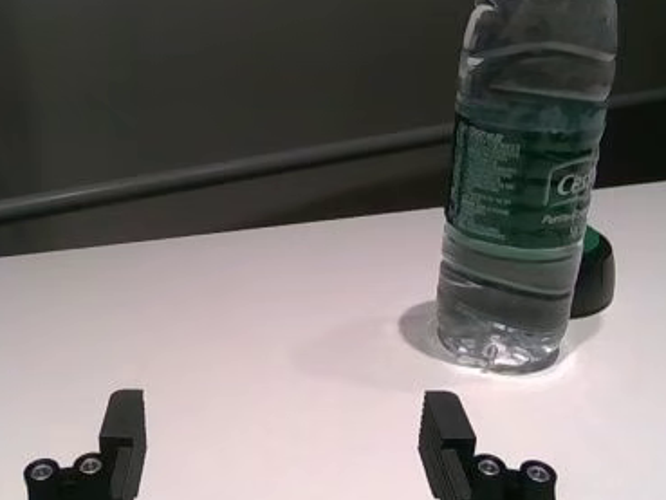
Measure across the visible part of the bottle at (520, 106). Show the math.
True span ≈ 5.9 cm
Opposite edges: (457, 100), (604, 116)
Apparent span = √((604 − 457)² + (116 − 100)²) = 148 px
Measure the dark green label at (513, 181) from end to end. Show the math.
True span ≈ 5.7 cm
Opposite edges: (453, 174), (589, 190)
Apparent span = √((589 − 453)² + (190 − 174)²) = 137 px
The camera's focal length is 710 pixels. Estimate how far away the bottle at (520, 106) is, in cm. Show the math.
Distance = focal length × true span ÷ apparent span = 710 × 5.9 ÷ 148 = 28.3 cm
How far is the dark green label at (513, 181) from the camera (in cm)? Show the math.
Distance = focal length × true span ÷ apparent span = 710 × 5.7 ÷ 137 = 29.5 cm
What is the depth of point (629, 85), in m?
1.125
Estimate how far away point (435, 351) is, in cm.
35.2
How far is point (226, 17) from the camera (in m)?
0.866
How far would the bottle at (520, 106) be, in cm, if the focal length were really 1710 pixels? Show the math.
Distance = focal length × true span ÷ apparent span = 1710 × 5.9 ÷ 148 = 68.2 cm
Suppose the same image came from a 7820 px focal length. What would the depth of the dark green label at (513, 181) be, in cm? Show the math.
Distance = focal length × true span ÷ apparent span = 7820 × 5.7 ÷ 137 = 325.4 cm
